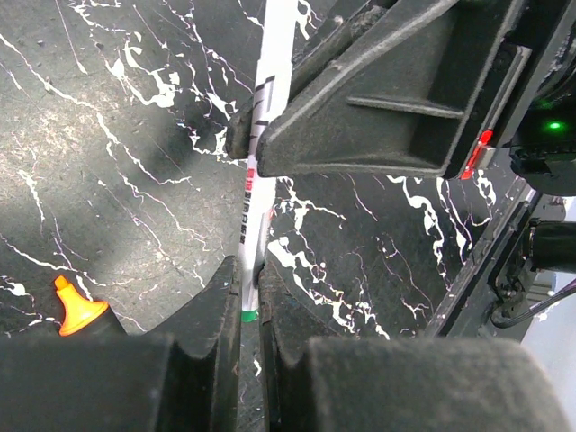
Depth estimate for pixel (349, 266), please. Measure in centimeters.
Roughly 32.8 cm from the viewpoint.
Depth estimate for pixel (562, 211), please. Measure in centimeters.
Roughly 57.0 cm from the viewpoint.
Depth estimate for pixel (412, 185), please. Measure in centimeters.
Roughly 37.8 cm from the viewpoint.
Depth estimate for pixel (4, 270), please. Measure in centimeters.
Roughly 18.1 cm from the viewpoint.
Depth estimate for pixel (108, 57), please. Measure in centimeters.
Roughly 21.1 cm from the viewpoint.
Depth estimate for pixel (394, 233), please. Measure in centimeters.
Roughly 36.3 cm from the viewpoint.
